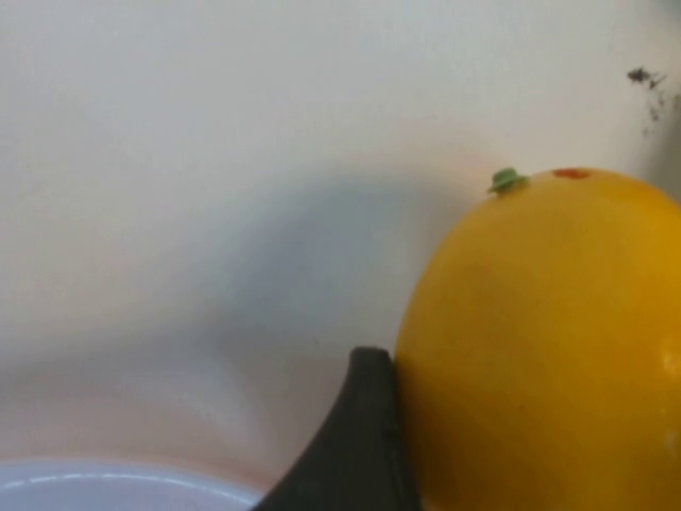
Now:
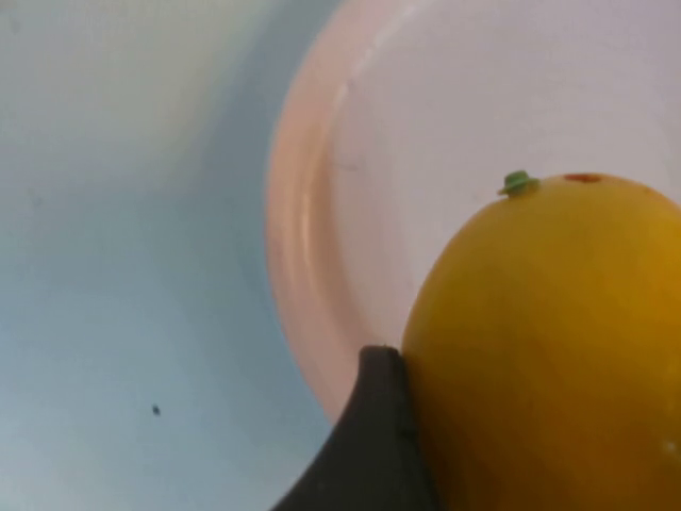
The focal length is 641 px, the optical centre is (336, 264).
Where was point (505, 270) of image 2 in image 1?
moved
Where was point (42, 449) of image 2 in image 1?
out of view
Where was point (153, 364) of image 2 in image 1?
out of view
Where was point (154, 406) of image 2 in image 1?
out of view
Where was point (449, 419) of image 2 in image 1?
moved
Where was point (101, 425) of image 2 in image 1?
out of view
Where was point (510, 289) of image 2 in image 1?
moved
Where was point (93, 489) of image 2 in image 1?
out of view
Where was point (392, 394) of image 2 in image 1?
on the gripper
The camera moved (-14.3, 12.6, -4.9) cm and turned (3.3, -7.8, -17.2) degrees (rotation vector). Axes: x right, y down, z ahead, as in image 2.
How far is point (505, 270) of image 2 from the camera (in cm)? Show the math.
In image 1: it moved, so can't triangulate
Depth by eye ≈ 9.7 cm
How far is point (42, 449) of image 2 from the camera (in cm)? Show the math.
In image 1: out of view, so can't triangulate
Depth by eye ≈ 23.8 cm
